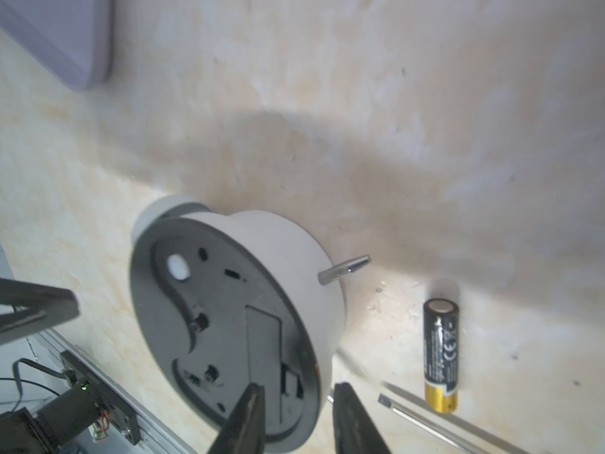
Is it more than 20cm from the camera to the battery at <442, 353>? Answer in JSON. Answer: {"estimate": false}
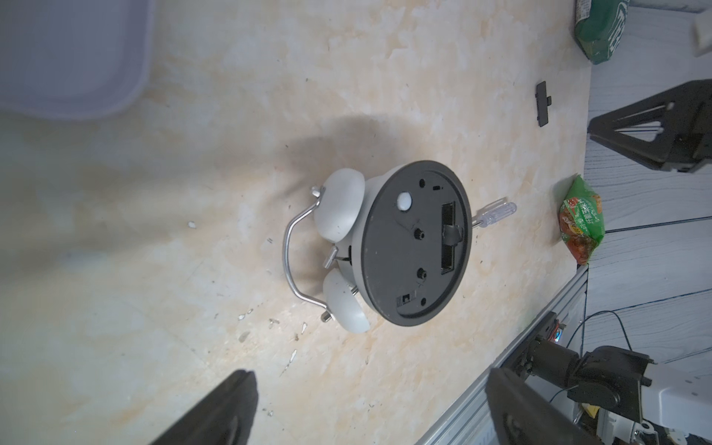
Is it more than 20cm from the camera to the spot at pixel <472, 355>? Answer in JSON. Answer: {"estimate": true}
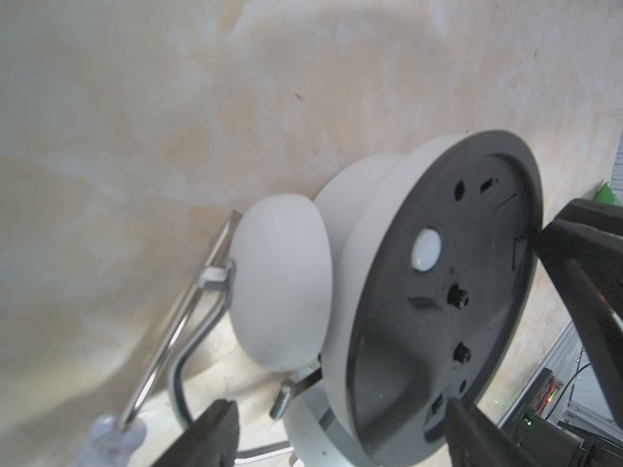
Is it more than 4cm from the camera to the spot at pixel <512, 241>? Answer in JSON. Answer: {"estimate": true}
